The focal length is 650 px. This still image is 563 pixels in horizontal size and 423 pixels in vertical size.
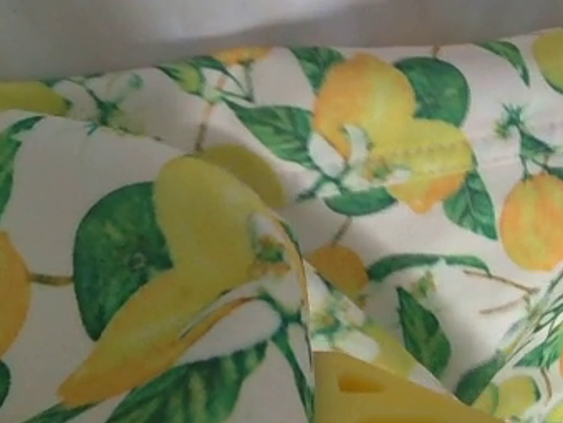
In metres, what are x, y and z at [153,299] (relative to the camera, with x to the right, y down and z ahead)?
(-0.016, 0.011, 0.084)

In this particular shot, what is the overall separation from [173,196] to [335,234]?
50mm

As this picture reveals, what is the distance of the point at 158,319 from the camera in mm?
83

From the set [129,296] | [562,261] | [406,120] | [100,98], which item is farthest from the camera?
[562,261]

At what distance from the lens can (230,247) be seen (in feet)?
0.291

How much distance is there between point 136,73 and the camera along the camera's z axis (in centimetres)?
11.4

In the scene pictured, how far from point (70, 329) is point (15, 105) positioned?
0.039 meters

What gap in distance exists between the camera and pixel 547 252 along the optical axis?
156 mm

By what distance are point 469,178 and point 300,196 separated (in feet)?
0.132

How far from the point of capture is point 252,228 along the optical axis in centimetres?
9.2

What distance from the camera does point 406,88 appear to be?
0.135m

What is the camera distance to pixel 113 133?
10.0 centimetres

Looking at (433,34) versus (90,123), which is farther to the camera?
(433,34)

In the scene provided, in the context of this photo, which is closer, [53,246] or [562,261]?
[53,246]

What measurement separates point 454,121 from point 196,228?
7.3 centimetres

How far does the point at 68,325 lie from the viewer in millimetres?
85

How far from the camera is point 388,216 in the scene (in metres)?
0.137

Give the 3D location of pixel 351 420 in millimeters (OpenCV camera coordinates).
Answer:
(8, 23, 73)

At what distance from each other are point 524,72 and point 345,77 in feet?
0.150

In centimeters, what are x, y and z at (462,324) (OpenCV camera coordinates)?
(4.3, 2.6, 15.4)

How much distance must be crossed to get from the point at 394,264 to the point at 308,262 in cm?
2.0

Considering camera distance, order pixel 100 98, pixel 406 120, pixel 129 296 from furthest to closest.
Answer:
pixel 406 120 → pixel 100 98 → pixel 129 296
